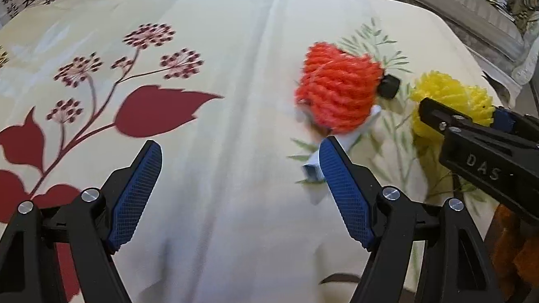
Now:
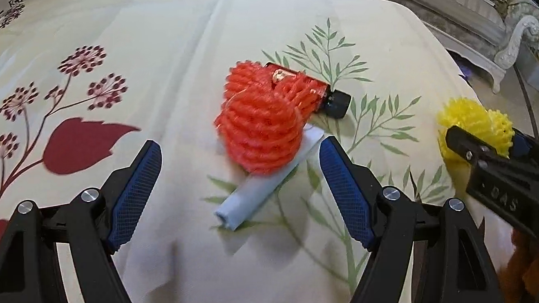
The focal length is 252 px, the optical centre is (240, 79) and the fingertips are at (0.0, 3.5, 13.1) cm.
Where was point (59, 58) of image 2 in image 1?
[122, 33]
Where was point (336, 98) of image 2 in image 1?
[388, 81]
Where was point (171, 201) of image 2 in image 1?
[259, 160]
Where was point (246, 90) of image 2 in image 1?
[334, 61]
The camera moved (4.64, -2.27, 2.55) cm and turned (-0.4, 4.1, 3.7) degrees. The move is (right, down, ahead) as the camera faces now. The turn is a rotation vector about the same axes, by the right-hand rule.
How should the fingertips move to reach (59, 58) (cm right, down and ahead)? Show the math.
Same point in image 1: (122, 33)
Lens distortion: too large to triangulate
Depth by eye ≈ 23.4 cm
Right of the camera ≈ -20.7 cm
Down from the camera ≈ -2.4 cm
Offset = (right, down, depth) − fingertips = (-20.7, -2.4, 23.4) − (0.0, 3.5, 13.1) = (-20.7, -5.9, 10.3) cm
Would closing now pinch that exact spot? no
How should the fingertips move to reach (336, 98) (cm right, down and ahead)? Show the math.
Same point in image 1: (388, 81)
Lens distortion: too large to triangulate
Depth by eye ≈ 17.6 cm
Right of the camera ≈ 7.1 cm
Down from the camera ≈ 1.4 cm
Offset = (right, down, depth) − fingertips = (7.1, 1.4, 17.6) − (0.0, 3.5, 13.1) = (7.1, -2.1, 4.5) cm
Would closing now pinch that exact spot? no
